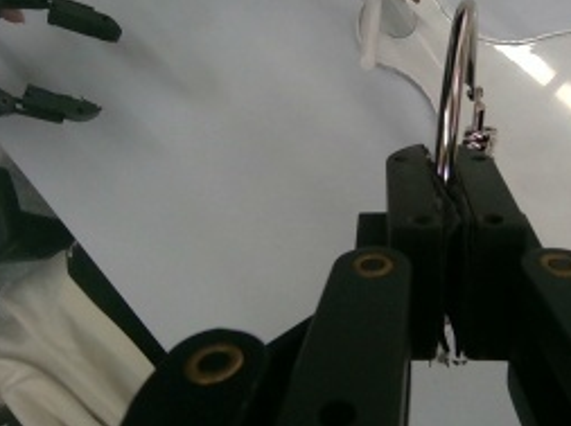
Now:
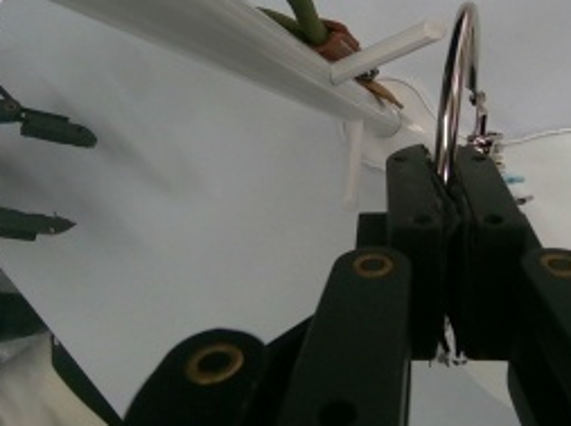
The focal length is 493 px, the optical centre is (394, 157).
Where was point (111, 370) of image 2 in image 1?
[128, 267]
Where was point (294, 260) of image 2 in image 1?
[308, 159]
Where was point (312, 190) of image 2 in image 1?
[328, 92]
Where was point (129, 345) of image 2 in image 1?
[146, 243]
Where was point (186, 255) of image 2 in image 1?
[203, 156]
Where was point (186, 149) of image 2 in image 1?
[205, 54]
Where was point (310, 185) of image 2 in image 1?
[326, 87]
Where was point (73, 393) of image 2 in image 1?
[88, 301]
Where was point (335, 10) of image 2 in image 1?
out of view
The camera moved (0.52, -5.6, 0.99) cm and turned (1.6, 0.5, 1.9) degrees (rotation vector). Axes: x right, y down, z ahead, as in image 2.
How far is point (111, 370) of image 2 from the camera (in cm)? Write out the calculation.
Same point in image 1: (128, 267)
Lens distortion: small
Corrected for the turn = (128, 267) rotated by (-1.6, -0.5, -1.9) degrees = (125, 291)
Disparity in y = 291 - 370 = -79 px
Pixels from centre = 291 - 157 = 134 px
Depth = (focal length * move down - pixels from centre * move ahead) / disparity = (493 * (-5.6) - 134 * 0.99) / (-79) = (-2760.8 - 132.66) / (-79) = -2893.46 / (-79) = 36.6 cm
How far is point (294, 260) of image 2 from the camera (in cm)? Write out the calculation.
Same point in image 1: (308, 159)
Lens distortion: small
Corrected for the turn = (308, 159) rotated by (-1.6, -0.5, -1.9) degrees = (304, 176)
Disparity in y = 176 - 260 = -84 px
Pixels from centre = 176 - 157 = 19 px
Depth = (focal length * move down - pixels from centre * move ahead) / disparity = (493 * (-5.6) - 19 * 0.99) / (-84) = (-2760.8 - 18.81) / (-84) = -2779.61 / (-84) = 33.1 cm
